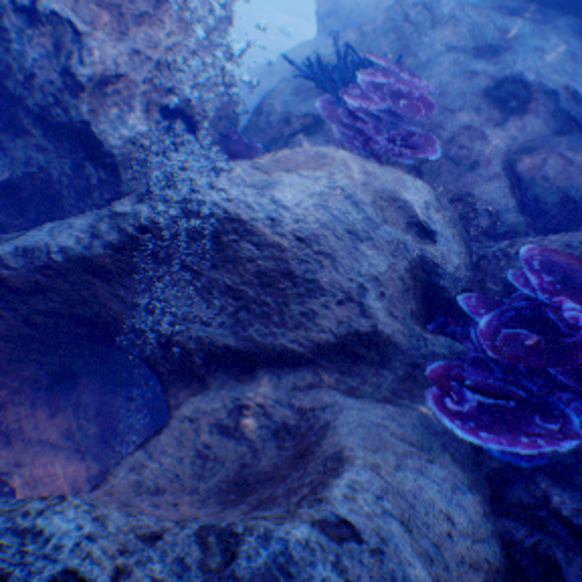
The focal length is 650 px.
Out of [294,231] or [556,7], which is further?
[556,7]

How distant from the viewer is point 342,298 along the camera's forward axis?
3.94m

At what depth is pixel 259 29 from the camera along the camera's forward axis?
28.1 m

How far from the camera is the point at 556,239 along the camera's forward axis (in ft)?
15.4

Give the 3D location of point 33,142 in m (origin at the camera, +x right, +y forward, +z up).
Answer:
(-1.81, 5.20, 1.11)

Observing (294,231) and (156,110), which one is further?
(156,110)

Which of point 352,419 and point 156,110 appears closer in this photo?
point 352,419

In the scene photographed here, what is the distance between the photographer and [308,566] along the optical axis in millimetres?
2355

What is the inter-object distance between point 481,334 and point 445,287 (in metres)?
0.83

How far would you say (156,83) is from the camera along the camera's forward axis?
519 cm

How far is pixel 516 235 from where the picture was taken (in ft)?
17.1

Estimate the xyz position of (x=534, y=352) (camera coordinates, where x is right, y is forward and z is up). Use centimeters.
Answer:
(141, 354, -36)

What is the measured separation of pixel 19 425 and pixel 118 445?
0.69 metres

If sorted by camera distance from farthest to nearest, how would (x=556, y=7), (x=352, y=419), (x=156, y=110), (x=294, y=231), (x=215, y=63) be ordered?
(x=556, y=7) > (x=215, y=63) > (x=156, y=110) > (x=294, y=231) > (x=352, y=419)

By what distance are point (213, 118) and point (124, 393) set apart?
2.45m

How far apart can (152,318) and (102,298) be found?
37cm

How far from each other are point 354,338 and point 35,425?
258 centimetres

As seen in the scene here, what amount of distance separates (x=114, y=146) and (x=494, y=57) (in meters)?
4.03

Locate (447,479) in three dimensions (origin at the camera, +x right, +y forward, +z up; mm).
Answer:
(808, 3232, -951)

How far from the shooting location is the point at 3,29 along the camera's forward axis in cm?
488

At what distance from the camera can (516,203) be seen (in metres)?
5.41

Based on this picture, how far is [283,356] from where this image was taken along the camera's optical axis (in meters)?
4.00

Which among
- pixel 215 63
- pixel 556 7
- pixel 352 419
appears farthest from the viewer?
pixel 556 7
